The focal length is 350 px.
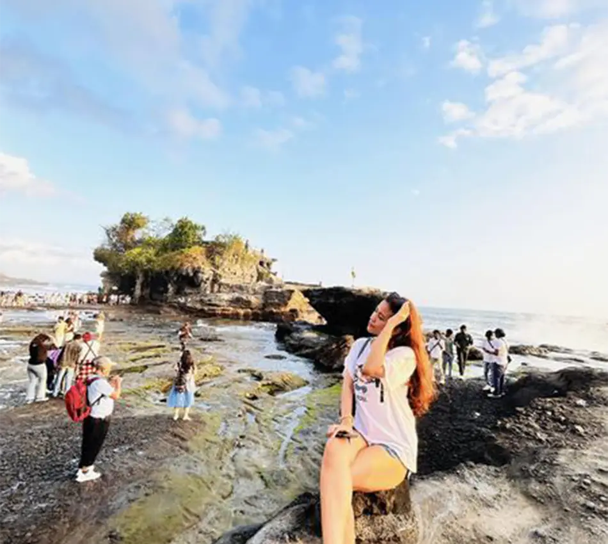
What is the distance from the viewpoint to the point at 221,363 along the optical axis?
17.0 meters

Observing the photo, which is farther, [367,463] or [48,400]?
[48,400]

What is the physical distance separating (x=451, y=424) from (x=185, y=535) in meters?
7.48

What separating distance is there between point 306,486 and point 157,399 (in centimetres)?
636

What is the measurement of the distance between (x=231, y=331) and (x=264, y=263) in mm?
34258

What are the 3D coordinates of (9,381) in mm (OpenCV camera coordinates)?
(-9461, 3531, 11227)

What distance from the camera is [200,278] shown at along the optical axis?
165ft

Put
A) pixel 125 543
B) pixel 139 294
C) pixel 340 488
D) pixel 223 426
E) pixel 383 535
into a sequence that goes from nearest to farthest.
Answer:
1. pixel 340 488
2. pixel 383 535
3. pixel 125 543
4. pixel 223 426
5. pixel 139 294

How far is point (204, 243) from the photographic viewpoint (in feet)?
194

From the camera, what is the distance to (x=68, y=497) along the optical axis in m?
4.98

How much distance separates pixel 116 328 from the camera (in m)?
26.8

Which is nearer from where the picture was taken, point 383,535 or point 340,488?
point 340,488

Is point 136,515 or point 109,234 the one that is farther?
point 109,234

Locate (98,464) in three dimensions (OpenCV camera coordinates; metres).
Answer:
(-3.56, 3.34, 6.06)

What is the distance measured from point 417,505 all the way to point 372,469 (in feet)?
7.22

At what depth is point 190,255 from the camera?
53.0 m

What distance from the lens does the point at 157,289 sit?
56094 millimetres

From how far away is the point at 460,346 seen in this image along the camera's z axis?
16.3 metres

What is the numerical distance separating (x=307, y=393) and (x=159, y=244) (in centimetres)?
5137

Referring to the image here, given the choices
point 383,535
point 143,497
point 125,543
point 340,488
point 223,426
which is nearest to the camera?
point 340,488

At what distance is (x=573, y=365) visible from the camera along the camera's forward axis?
78.1 feet

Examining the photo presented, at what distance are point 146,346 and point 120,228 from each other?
52029 millimetres

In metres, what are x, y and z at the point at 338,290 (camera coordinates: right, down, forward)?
(3.14, 1.67, 31.95)
